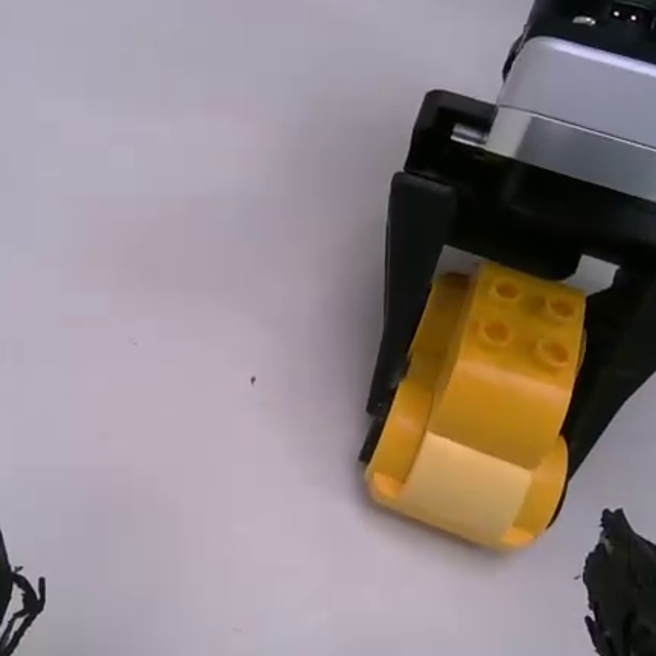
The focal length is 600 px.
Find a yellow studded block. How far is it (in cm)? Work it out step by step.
Position in the image: (471, 454)
Edges: (447, 528), (537, 279)
Apparent span = sqrt((537 - 447)^2 + (528 - 279)^2) = 265 px
True span ≈ 8.1 cm
Depth = focal length * true span / apparent span = 600 * 8.1 / 265 = 18.3 cm
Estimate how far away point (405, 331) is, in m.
0.190
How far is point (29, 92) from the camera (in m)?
0.302
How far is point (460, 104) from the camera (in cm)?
18.0
